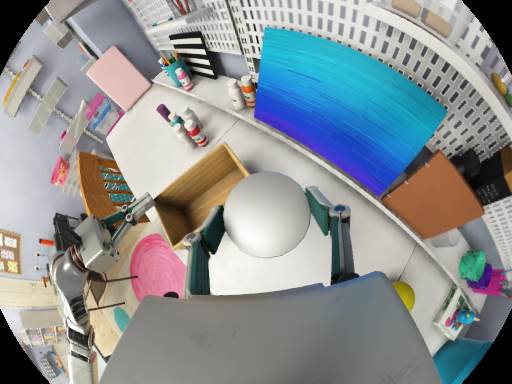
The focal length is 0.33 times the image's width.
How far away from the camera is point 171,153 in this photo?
48.5 centimetres

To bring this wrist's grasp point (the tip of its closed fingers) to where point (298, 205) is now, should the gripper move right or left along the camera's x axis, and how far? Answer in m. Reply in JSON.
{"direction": "right", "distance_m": 0.033}

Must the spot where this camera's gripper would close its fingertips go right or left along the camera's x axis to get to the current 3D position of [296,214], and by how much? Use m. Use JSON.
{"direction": "right", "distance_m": 0.030}

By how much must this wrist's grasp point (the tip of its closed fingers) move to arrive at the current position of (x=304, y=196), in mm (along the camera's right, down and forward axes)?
(40, -16, -4)

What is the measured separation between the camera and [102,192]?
1.401 ft

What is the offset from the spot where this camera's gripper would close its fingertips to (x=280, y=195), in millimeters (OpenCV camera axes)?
(15, -17, 1)

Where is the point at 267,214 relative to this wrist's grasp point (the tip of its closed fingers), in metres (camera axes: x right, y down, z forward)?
(0.002, 0.002, -0.002)

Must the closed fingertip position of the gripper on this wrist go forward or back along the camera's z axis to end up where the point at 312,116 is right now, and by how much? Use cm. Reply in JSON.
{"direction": "forward", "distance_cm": 13.5}

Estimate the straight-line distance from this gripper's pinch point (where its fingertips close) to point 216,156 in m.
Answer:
0.208

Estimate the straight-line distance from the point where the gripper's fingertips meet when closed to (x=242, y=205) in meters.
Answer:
0.025

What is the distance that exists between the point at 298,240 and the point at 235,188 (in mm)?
86

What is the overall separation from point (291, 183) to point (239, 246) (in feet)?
0.275

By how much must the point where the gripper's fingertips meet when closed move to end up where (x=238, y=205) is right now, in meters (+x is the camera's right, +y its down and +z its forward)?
(-0.028, -0.006, 0.006)

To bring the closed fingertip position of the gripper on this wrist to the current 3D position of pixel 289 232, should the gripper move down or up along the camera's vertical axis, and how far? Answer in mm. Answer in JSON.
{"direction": "down", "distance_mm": 19}

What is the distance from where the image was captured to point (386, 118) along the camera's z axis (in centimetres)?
20.5

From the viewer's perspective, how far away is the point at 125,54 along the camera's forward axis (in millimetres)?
482

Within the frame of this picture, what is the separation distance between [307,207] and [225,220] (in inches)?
3.37

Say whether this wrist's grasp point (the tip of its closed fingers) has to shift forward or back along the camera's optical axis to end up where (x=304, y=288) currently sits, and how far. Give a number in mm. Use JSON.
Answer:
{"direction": "back", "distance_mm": 119}

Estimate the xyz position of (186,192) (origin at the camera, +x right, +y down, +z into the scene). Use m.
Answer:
(-0.160, 0.001, 0.368)

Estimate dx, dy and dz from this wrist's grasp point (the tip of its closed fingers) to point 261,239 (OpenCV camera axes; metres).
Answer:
(-0.004, 0.026, -0.008)
